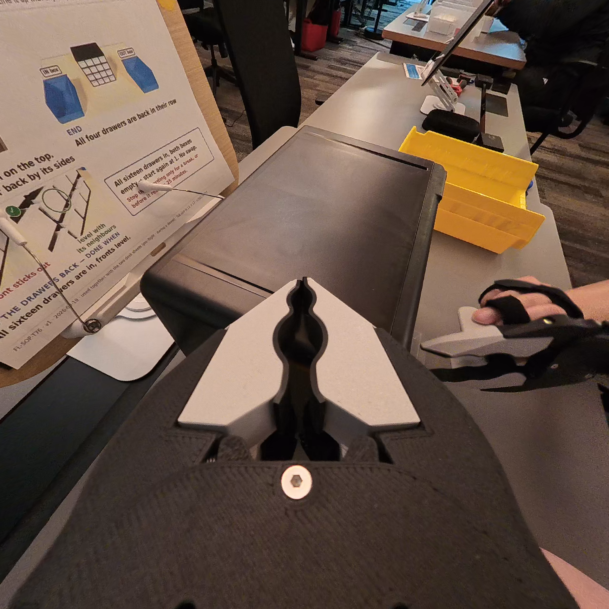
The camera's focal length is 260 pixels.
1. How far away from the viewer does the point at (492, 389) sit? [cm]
Around 26.6 centimetres.
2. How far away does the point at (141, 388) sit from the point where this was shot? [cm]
Around 31.5 centimetres.
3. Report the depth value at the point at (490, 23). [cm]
Around 150.5 centimetres.
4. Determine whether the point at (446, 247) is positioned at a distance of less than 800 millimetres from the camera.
Yes.
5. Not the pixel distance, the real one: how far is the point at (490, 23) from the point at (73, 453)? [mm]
Around 2572 millimetres.
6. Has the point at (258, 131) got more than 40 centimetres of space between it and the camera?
Yes.
